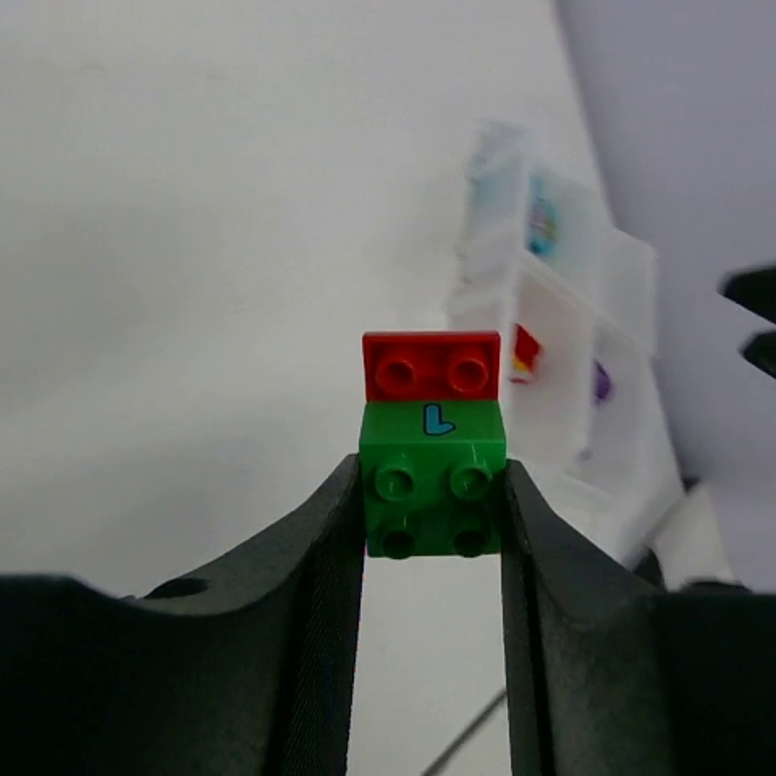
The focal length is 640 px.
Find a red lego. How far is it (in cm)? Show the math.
Position in the image: (434, 366)
Opposite edges: (364, 366), (498, 366)
Span in pixels = 498 - 364 = 134 px
Actual span ~ 3.2 cm
Depth = focal length * actual span / span in pixels = 640 * 3.2 / 134 = 15.3 cm
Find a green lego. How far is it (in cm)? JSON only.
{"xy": [434, 485], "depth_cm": 12.2}
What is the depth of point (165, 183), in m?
0.405
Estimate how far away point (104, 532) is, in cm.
35.6
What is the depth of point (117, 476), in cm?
36.5
